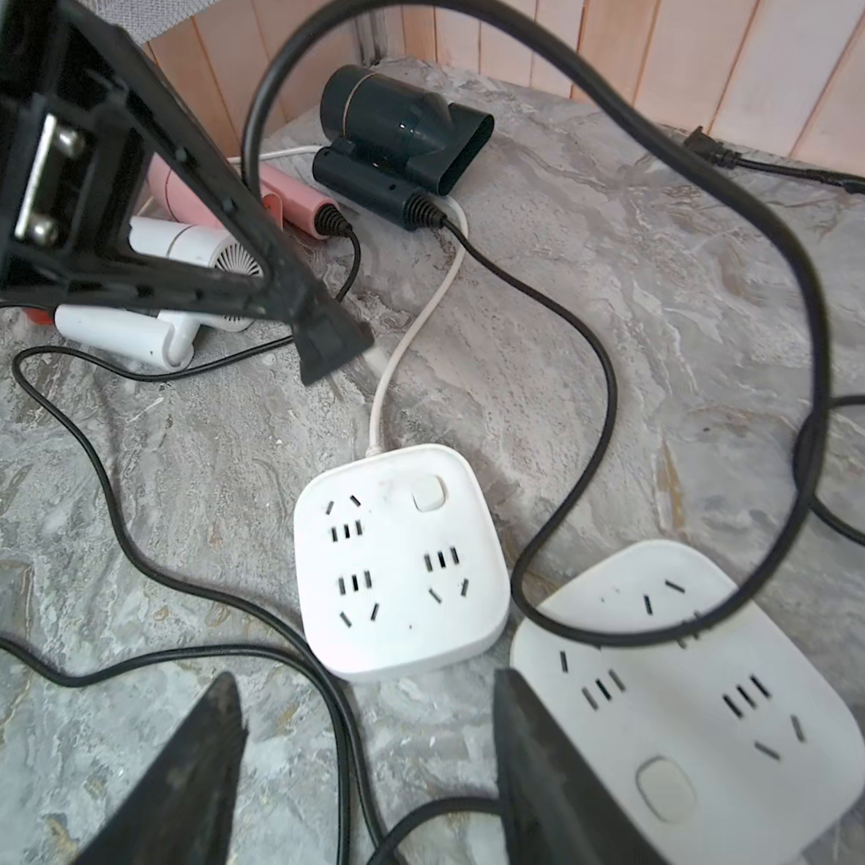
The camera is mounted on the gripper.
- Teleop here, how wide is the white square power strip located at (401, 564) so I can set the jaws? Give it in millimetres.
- Around 97mm
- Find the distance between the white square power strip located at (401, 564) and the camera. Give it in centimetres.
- Around 23.3cm
